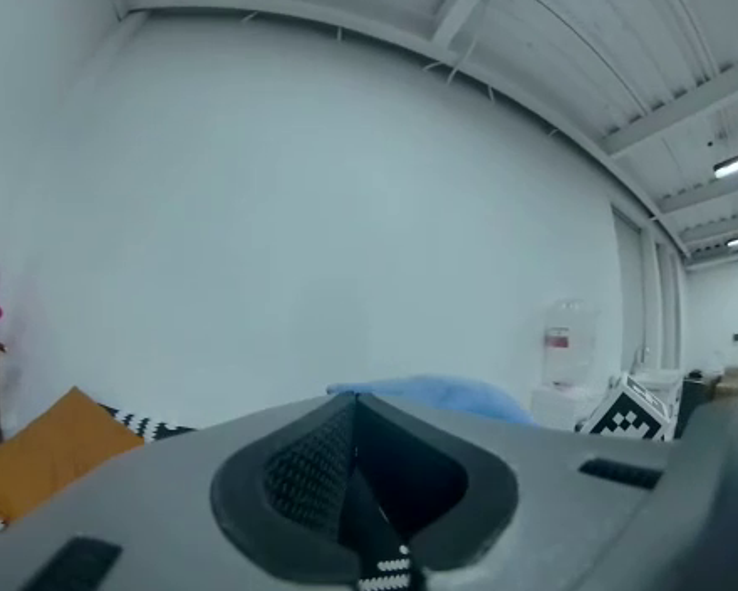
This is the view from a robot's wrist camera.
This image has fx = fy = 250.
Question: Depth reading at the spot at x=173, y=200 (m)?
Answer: Maybe 0.760 meters.

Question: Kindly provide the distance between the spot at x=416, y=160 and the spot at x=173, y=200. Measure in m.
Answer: 1.084 meters

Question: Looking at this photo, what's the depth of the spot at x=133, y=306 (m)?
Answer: About 0.694 meters from the camera.

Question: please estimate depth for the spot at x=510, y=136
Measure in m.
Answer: I'd estimate 1.380 meters.

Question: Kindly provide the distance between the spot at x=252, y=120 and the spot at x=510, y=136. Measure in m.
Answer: Just about 1.569 meters.

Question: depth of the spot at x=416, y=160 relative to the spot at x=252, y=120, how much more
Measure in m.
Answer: 0.240 meters, approximately.

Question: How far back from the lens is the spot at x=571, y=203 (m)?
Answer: About 1.537 meters.

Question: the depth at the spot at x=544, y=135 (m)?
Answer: Somewhere near 1.537 meters.

